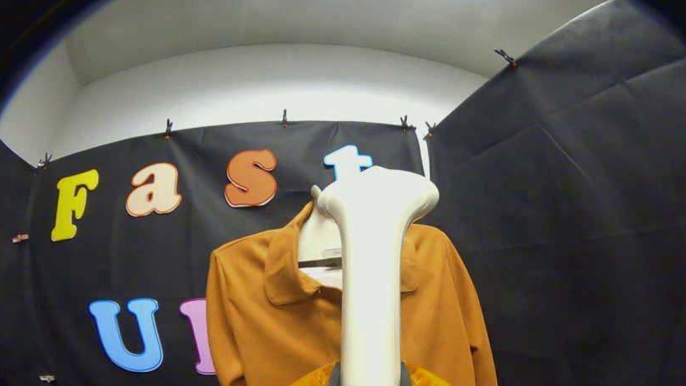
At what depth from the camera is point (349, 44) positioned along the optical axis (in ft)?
5.490

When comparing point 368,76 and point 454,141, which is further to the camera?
point 368,76

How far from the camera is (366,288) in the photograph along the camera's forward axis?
0.122m

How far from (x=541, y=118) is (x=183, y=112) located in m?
1.413

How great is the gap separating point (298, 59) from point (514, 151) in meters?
1.348

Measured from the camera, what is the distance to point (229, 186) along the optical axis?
3.237ft

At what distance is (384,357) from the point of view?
9.8 cm

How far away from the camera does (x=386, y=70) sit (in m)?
1.637

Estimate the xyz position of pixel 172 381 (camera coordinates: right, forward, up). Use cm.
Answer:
(-62.4, 57.9, -66.9)

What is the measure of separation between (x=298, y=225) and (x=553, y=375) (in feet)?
2.593

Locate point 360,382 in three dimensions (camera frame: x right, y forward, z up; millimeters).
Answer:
(5, 89, -90)

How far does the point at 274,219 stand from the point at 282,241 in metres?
0.619

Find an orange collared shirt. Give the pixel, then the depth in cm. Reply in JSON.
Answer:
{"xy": [266, 329], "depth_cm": 32.8}

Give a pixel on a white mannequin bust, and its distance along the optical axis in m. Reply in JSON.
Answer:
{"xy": [319, 240], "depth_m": 0.414}

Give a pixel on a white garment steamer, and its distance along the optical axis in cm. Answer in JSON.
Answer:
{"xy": [372, 304], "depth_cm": 11.6}

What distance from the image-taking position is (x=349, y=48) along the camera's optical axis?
1.672 meters

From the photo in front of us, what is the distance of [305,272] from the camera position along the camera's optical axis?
37.7 cm

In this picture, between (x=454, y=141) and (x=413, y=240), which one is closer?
(x=413, y=240)

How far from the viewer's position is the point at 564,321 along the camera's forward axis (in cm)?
45.7

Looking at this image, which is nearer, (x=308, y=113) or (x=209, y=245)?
(x=209, y=245)
